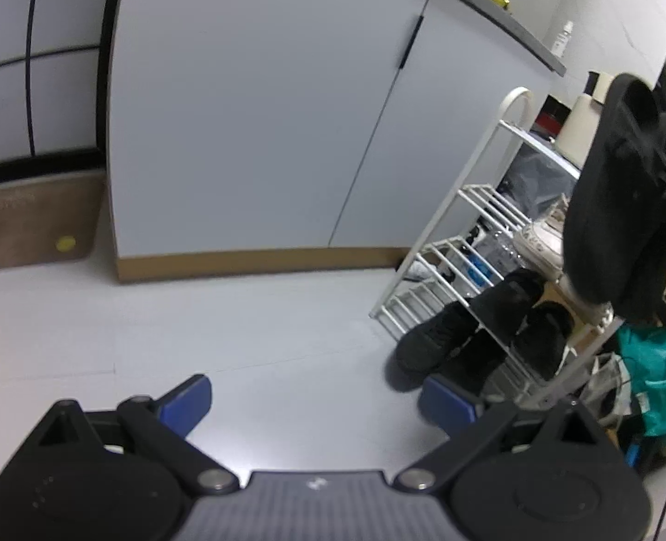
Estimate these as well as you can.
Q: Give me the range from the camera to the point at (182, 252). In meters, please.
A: 0.658
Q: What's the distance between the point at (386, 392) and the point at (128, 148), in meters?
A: 0.675
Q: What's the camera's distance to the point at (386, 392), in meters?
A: 0.681
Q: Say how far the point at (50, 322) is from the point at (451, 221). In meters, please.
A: 1.044
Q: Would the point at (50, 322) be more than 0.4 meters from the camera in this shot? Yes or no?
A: yes
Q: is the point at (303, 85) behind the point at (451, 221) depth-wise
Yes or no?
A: no
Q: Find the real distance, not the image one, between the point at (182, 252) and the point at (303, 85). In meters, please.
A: 0.406
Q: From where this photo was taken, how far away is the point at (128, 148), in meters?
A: 0.455
